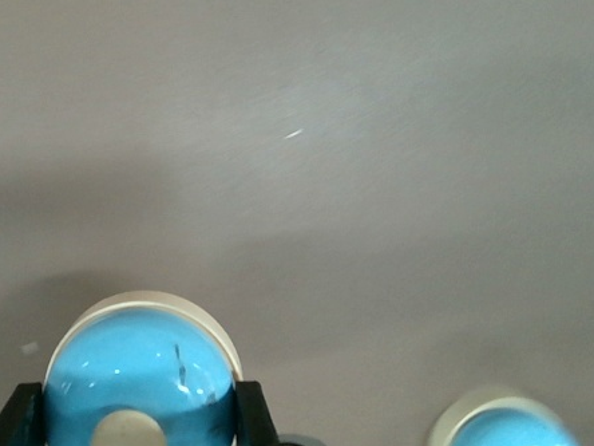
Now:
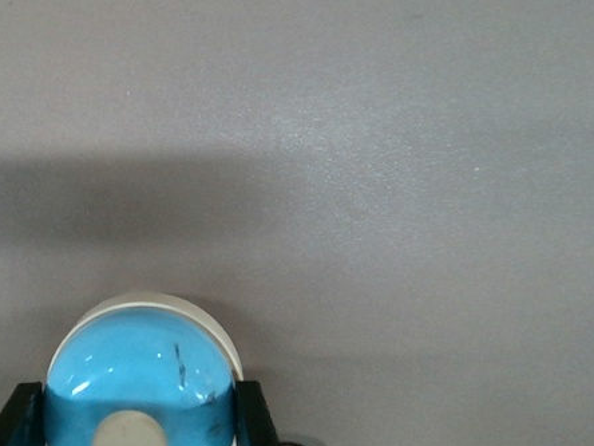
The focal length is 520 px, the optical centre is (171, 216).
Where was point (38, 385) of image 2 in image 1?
on the gripper
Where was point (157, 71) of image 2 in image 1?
[497, 37]
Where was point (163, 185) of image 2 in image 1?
[507, 112]
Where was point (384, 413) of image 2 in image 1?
out of view
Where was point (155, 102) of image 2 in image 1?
[498, 58]
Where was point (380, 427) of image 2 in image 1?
out of view
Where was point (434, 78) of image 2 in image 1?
out of view
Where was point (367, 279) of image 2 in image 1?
out of view
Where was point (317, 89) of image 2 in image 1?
out of view
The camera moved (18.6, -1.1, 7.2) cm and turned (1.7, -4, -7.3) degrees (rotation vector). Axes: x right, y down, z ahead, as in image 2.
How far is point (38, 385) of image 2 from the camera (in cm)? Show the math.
Same point in image 1: it moves with the camera, so can't triangulate
Depth ≈ 15.5 cm
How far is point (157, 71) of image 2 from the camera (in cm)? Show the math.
Same point in image 1: (497, 37)
Lens distortion: small
Corrected for the turn = (497, 37) rotated by (-1.7, 4, 7.3) degrees = (567, 92)
Parallax in x = 567 - 157 = 410 px
Pixels from centre = 567 - 171 = 396 px
Depth = (focal length · move right - pixels from centre · move ahead) / parallax = (520 · 18.6 - 396 · 7.2) / 410 = (9672 - 2851.2) / 410 = 6820.8 / 410 = 16.6 cm
